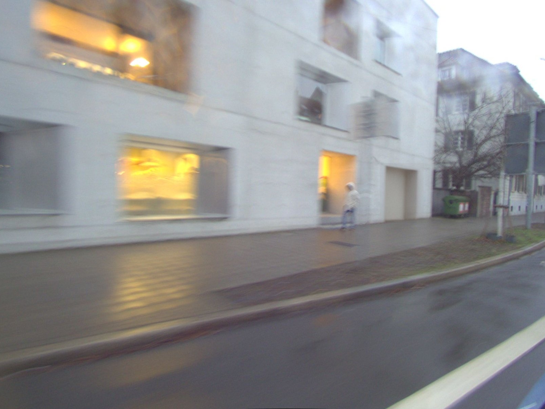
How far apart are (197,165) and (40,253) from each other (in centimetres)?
458

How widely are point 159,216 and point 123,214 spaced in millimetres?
898

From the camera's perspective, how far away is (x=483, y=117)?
27.7 metres

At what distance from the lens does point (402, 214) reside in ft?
59.7

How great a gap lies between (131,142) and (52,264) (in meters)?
3.35

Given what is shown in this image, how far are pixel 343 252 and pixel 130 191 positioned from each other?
583 cm

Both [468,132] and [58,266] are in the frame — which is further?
[468,132]

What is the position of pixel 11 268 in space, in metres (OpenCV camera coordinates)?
(-4.43, 1.04, 5.99)

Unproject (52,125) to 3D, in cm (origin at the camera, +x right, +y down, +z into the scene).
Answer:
(-482, -166, 765)

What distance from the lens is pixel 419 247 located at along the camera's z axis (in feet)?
31.7

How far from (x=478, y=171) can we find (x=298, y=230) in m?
19.0

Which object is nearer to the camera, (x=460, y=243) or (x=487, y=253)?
(x=487, y=253)

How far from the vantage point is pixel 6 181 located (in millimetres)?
7501

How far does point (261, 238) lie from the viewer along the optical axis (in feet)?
33.6

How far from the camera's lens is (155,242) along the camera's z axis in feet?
29.7

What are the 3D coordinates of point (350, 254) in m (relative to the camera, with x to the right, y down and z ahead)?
(1.92, 1.18, 8.22)

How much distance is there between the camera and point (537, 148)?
16294mm

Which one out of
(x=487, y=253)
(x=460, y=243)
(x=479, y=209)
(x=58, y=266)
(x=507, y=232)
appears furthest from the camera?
(x=479, y=209)

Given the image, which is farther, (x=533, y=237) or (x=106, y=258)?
(x=533, y=237)

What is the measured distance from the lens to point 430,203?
2049cm

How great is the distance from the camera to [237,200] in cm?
1095

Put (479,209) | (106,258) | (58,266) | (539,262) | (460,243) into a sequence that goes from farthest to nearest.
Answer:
1. (479,209)
2. (460,243)
3. (539,262)
4. (106,258)
5. (58,266)

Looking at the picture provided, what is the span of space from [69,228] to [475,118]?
3078 centimetres
